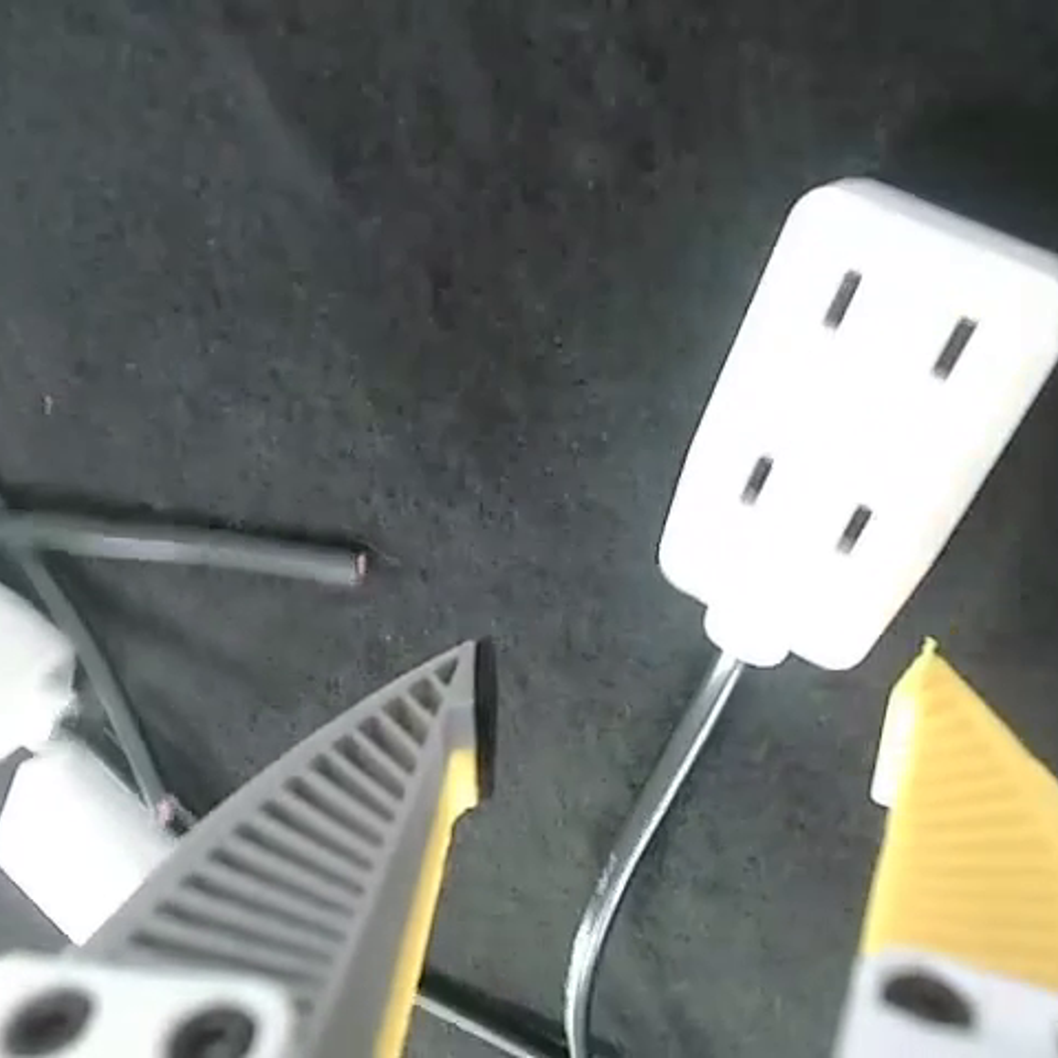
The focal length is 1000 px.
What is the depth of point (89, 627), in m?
0.231
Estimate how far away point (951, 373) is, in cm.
11.3
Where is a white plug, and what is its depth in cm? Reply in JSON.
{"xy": [902, 336], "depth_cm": 11.4}
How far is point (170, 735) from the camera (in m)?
0.229
